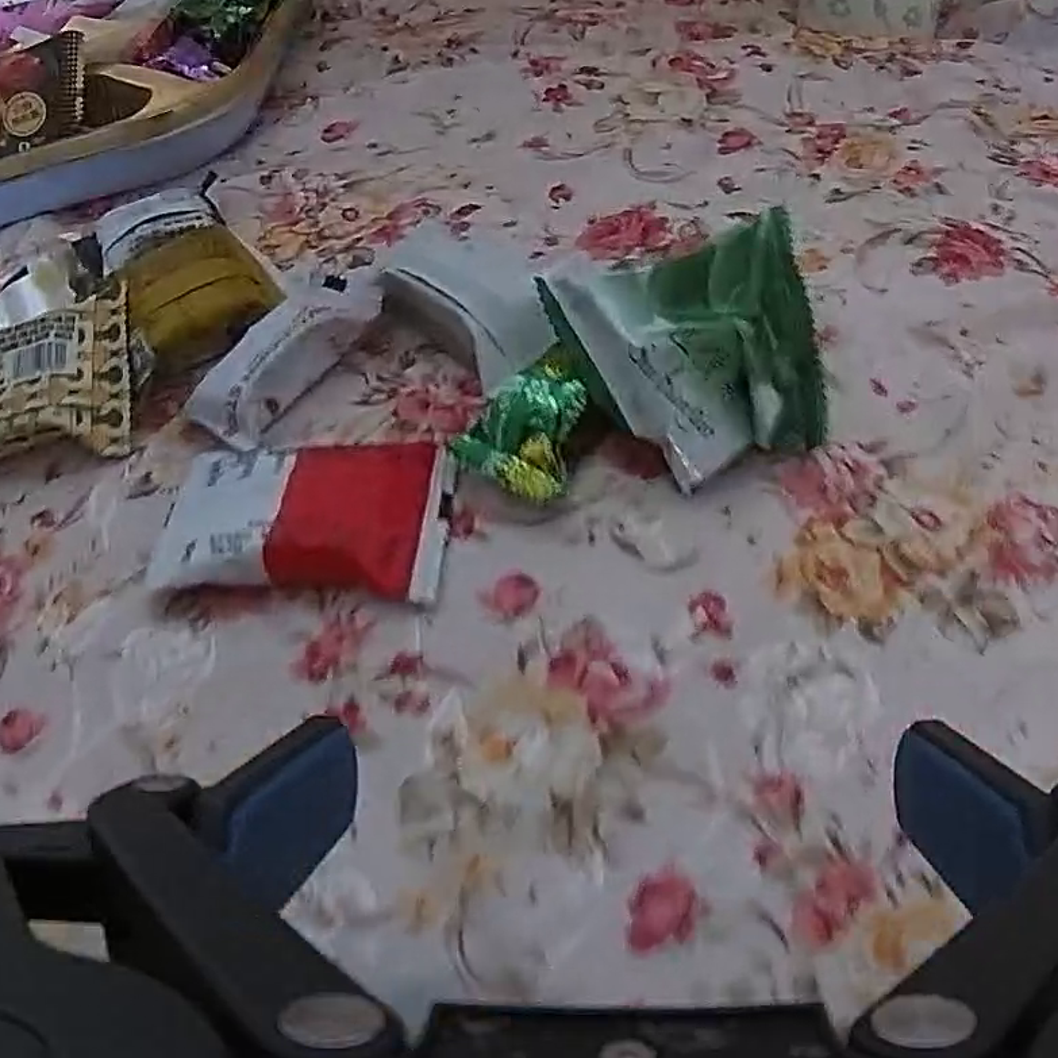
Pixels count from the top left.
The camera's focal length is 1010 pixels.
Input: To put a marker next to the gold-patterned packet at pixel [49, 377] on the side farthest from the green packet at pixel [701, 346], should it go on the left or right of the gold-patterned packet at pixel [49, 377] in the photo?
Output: left
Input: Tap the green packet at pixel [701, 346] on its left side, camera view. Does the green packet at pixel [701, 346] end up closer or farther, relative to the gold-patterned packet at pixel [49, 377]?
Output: farther
